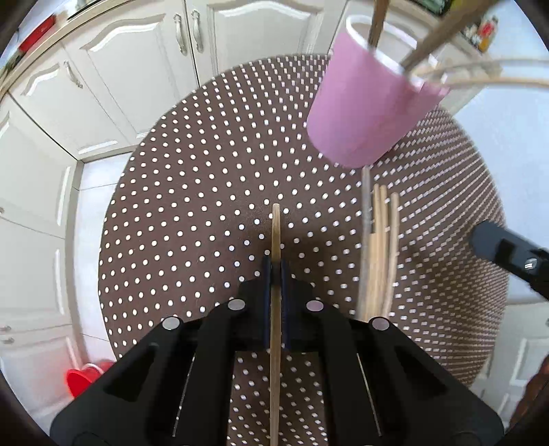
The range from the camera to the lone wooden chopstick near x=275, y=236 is 14.5 cm.
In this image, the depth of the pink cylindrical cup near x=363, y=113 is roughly 11.4 cm.
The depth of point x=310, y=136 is 17.4 cm.
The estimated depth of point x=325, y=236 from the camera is 15.5 cm.
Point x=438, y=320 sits 14.5 cm from the camera.
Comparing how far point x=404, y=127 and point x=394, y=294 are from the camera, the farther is point x=394, y=294.
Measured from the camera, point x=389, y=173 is 17.8 cm away.
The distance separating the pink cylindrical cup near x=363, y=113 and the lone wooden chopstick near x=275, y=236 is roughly 10.0 cm.
